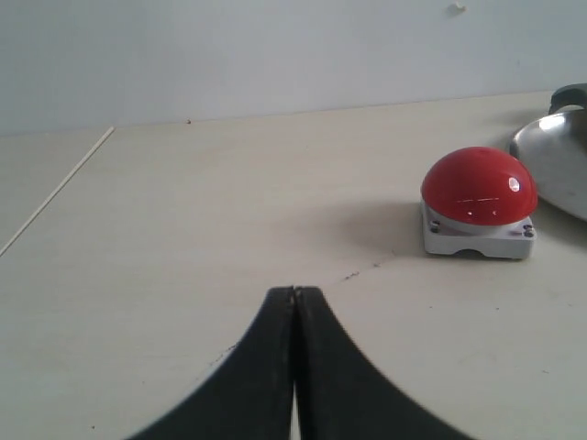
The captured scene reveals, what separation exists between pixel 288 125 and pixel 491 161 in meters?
0.346

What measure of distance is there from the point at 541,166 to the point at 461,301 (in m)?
0.218

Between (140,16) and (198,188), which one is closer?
(198,188)

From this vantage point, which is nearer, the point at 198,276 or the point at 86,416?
the point at 86,416

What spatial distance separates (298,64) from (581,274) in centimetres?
43.9

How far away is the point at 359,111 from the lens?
2.176ft

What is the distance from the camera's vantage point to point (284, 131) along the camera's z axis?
638 mm

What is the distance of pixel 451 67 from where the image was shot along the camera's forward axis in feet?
2.078

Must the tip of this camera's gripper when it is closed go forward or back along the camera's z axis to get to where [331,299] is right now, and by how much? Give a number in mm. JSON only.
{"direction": "forward", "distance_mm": 244}

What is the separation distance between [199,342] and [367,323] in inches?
5.03

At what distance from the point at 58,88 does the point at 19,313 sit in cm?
41.5

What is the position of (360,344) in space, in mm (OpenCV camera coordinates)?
(50, 104, 324)

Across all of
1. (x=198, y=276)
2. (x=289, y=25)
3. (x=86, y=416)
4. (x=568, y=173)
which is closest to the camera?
(x=86, y=416)

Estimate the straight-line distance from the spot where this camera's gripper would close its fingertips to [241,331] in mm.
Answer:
242

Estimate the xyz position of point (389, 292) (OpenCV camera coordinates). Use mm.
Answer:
(78, 75, 362)

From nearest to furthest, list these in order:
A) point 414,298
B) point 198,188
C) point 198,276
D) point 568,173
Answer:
point 414,298, point 198,276, point 568,173, point 198,188

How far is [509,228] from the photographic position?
36.3cm

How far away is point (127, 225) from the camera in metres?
0.488

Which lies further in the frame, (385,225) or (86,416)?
(385,225)

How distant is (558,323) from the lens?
319mm

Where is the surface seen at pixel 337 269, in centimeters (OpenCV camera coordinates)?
(3.9, 6.1, 39.1)

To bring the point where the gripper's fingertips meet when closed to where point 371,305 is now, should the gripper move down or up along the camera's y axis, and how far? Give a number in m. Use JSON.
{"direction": "down", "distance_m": 0.051}

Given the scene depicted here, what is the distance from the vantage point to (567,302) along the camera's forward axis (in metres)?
0.333

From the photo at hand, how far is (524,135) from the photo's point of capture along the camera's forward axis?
20.34 inches

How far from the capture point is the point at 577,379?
284 millimetres

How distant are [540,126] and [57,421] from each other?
0.547 m

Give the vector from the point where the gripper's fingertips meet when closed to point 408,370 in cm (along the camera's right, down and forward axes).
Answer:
(7.6, 8.2, 18.3)
